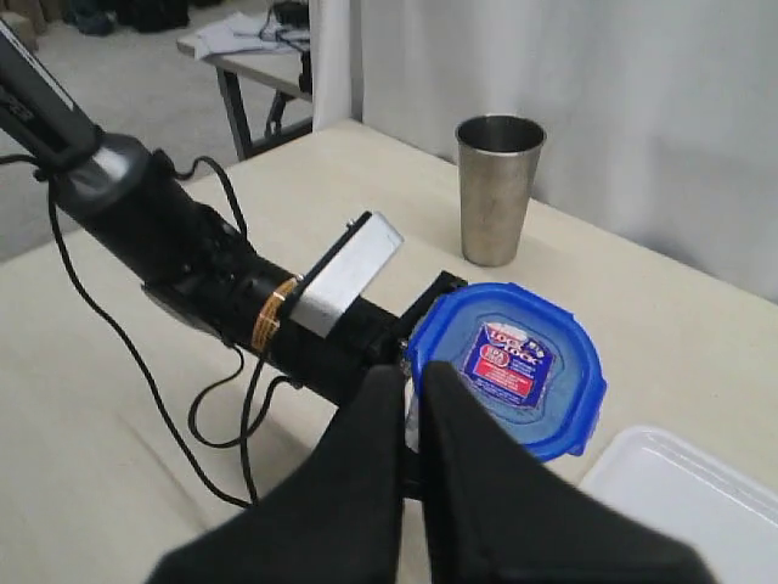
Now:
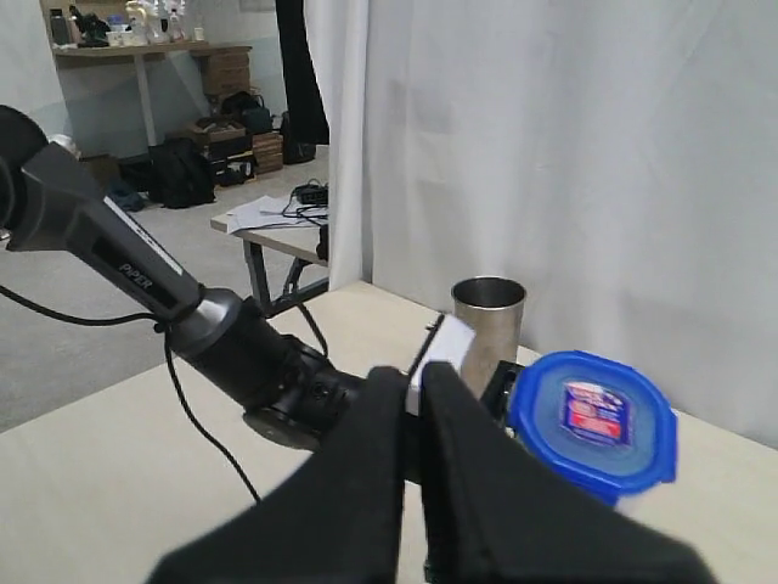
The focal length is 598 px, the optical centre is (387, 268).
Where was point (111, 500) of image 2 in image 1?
[71, 363]
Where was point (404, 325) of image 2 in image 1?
[396, 173]
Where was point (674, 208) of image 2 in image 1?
[737, 31]
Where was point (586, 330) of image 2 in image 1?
[607, 180]
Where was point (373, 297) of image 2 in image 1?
[363, 139]
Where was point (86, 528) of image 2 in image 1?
[45, 394]
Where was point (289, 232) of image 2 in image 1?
[268, 59]
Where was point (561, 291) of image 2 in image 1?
[581, 134]
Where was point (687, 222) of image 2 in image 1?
[751, 49]
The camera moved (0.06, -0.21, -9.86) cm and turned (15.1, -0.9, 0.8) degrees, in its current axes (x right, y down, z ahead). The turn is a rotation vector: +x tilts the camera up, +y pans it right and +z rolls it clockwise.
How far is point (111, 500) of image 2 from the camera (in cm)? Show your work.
In image 1: (71, 363)
Lens distortion: small
With the camera's turn undone = (71, 363) rotated by (-15.1, 0.9, -0.8) degrees = (60, 539)
Parallax in x = 60 - 111 = -51 px
Pixels from centre = 60 - 387 = -327 px
Depth = (focal length * move right - pixels from centre * move ahead) / parallax = (598 * 0.06 - (-327) * (-9.86)) / (-51) = (35.88 - 3224.22) / (-51) = -3188.34 / (-51) = 62.5 cm
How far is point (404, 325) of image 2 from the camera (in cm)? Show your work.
In image 1: (396, 173)
Lens distortion: small
With the camera's turn undone = (396, 173) rotated by (-15.1, 0.9, -0.8) degrees = (405, 331)
Parallax in y = 331 - 325 = 6 px, too small to triangulate
Depth by eye: about 94.3 cm
